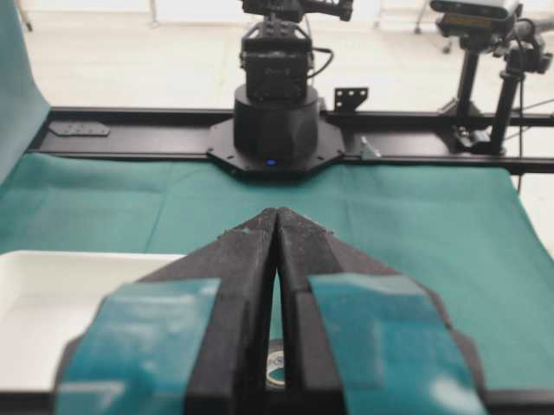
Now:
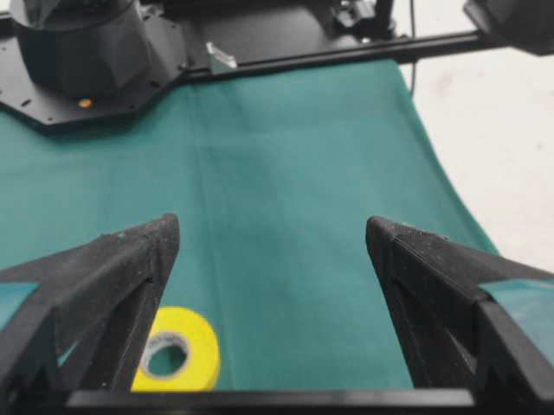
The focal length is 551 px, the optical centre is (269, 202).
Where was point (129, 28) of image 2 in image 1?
[310, 117]
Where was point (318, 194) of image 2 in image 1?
[438, 240]
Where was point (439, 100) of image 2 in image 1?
hidden
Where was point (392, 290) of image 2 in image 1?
on the gripper
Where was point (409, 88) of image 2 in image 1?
[516, 188]
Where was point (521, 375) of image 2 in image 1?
on the gripper
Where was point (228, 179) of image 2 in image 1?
[369, 222]
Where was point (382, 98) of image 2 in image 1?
[493, 191]
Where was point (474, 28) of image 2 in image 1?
out of view
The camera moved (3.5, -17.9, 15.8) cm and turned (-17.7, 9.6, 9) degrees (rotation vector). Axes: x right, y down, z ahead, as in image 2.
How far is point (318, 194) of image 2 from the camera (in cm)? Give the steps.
Match in image 1: (438, 240)
Lens distortion: small
Corrected for the turn = (438, 240) rotated by (17.7, -9.6, -9) degrees = (335, 49)
Shift in y = 49 - 194 = -145 px
Pixels from centre = 49 - 202 = -153 px
Depth = (focal length * move down - pixels from centre * move ahead) / shift = (551 * (-17.9) - (-153) * 15.8) / (-145) = (-9862.9 - (-2417.4)) / (-145) = -7445.5 / (-145) = 51.3 cm
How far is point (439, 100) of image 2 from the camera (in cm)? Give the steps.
Match in image 1: hidden, so can't triangulate
Estimated depth ≈ 185.9 cm
